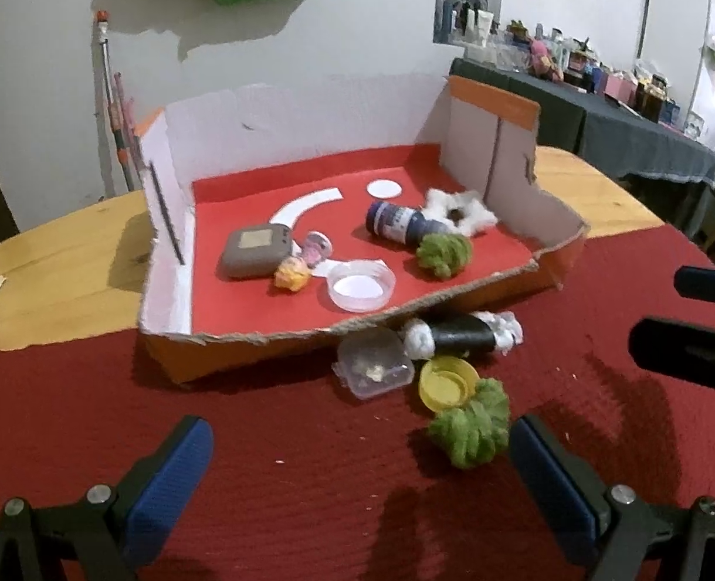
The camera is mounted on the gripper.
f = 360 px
What's nearer the camera in this picture, the point at x=590, y=318 or the point at x=490, y=474?
A) the point at x=590, y=318 B) the point at x=490, y=474
B
From where this photo was taken, how far away is the point at x=576, y=470?
A) 142 millimeters B) 607 millimeters C) 69 millimeters D) 294 millimeters
C
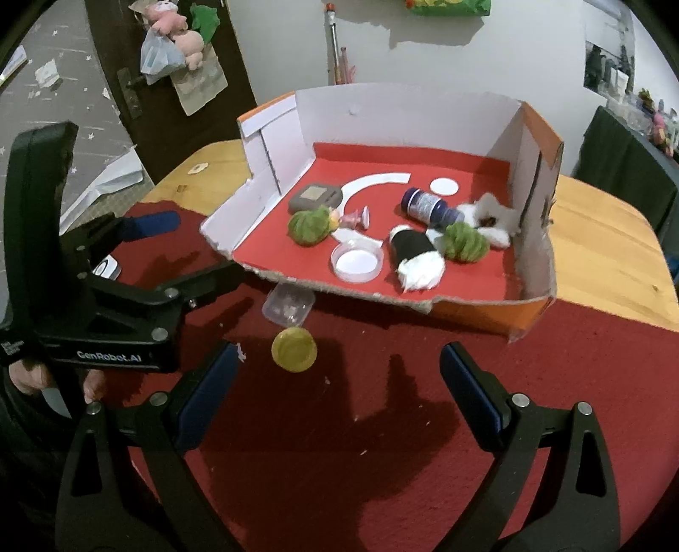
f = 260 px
What's nearer the camera in this picture, the point at x=300, y=167 or the point at x=143, y=375?
A) the point at x=143, y=375 B) the point at x=300, y=167
A
From where this photo was taken, how far away is the point at x=311, y=465?
A) 83 millimeters B) 36 millimeters C) 127 millimeters D) 55 millimeters
C
